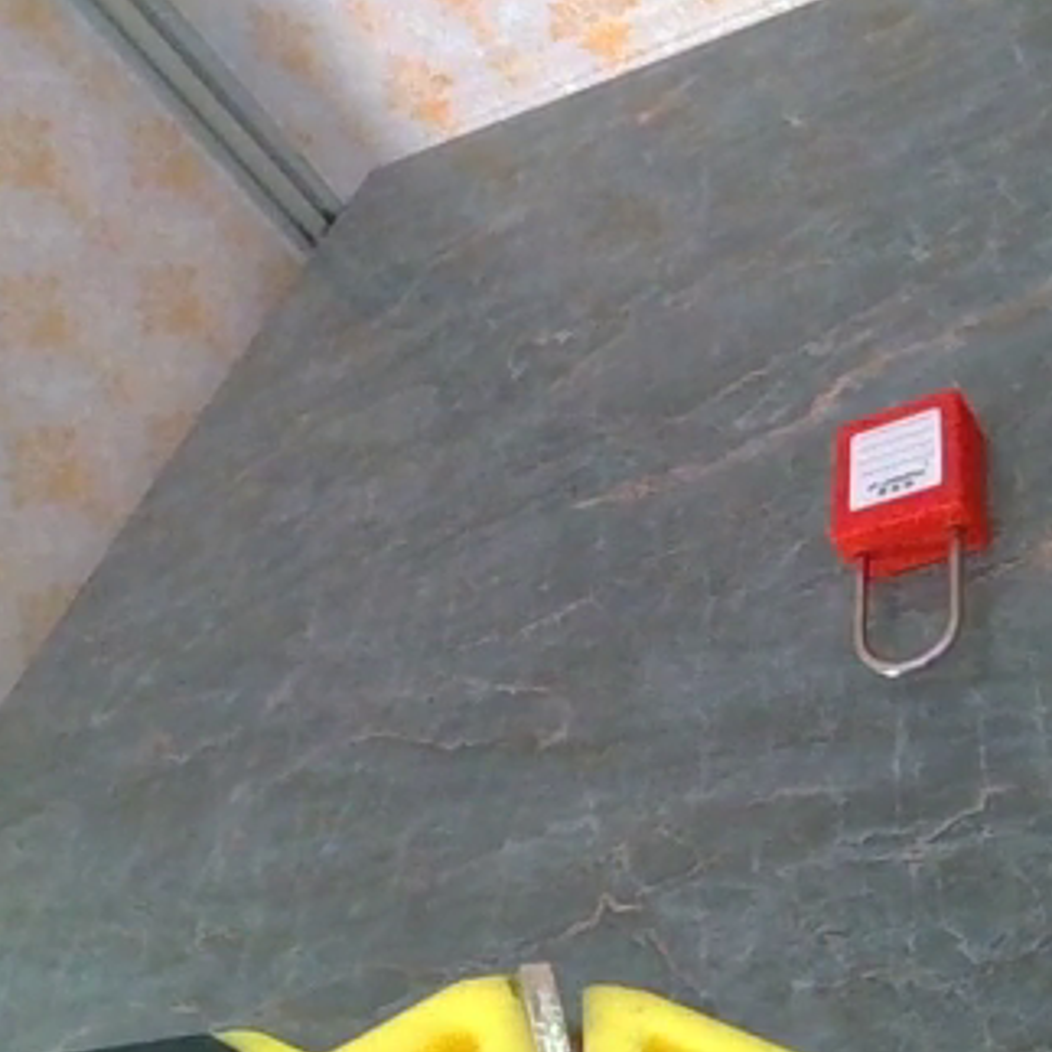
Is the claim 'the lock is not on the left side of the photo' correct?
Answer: yes
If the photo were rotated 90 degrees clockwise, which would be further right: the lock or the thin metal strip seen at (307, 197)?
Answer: the thin metal strip
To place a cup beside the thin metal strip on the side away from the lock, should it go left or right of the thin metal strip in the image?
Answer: left
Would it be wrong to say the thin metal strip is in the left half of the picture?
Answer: no
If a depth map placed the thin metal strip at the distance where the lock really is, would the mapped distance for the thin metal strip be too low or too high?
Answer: too low
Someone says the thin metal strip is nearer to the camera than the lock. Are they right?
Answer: no
